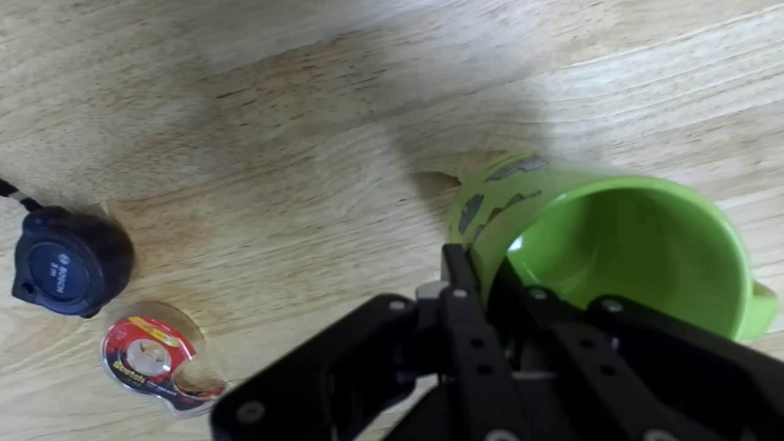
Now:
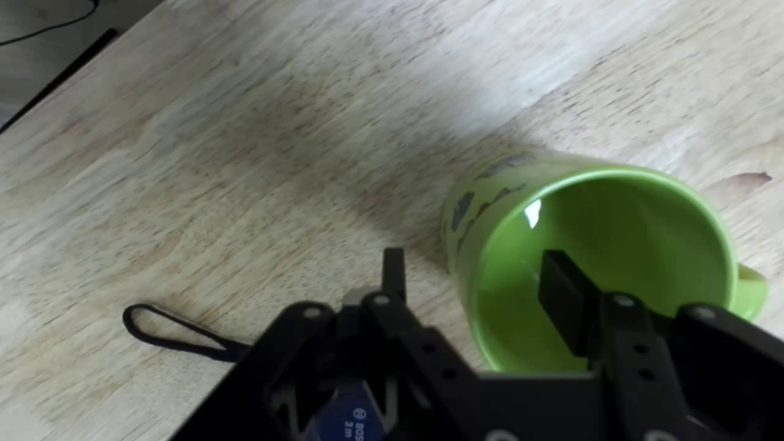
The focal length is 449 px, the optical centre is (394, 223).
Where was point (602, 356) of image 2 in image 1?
on the gripper
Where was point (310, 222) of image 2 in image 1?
[75, 91]
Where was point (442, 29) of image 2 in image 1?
out of view
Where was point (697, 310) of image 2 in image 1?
on the gripper
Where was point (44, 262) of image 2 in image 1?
out of view
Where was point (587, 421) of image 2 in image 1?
on the gripper
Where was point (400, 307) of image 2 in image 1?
on the gripper
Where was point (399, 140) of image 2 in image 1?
[162, 46]
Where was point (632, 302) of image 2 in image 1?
on the gripper
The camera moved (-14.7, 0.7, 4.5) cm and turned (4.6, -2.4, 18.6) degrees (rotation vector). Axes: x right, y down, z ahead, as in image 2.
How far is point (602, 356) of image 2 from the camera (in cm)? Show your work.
Match in image 1: it moves with the camera, so can't triangulate
Estimated depth: about 9.9 cm
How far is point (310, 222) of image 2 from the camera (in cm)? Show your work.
Match in image 1: (75, 91)
Lens distortion: small
With the camera's turn undone = (75, 91) rotated by (-4.6, 2.4, -18.6) degrees = (87, 232)
Disparity in x = 87 - 310 = -223 px
Pixels from centre = 87 - 394 = -307 px
Depth = (focal length * move right - pixels from centre * move ahead) / disparity = (449 * (-14.7) - (-307) * 4.5) / (-223) = (-6600.3 - (-1381.5)) / (-223) = -5218.8 / (-223) = 23.4 cm
